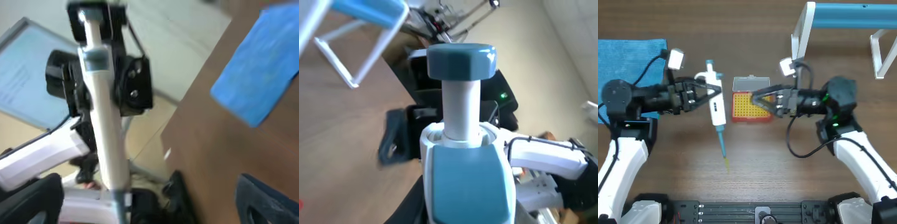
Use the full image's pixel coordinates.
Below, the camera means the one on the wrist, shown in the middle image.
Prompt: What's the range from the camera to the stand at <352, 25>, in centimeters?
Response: Maybe 56.7 cm.

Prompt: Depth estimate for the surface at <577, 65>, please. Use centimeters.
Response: Close to 365.4 cm.

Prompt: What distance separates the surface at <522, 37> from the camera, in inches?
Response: Roughly 141.7 in.

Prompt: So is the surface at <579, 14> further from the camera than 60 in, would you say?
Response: Yes.

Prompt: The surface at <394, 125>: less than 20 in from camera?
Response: Yes.

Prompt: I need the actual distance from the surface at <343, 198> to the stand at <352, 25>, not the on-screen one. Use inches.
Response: Around 17.7 in, point to point.

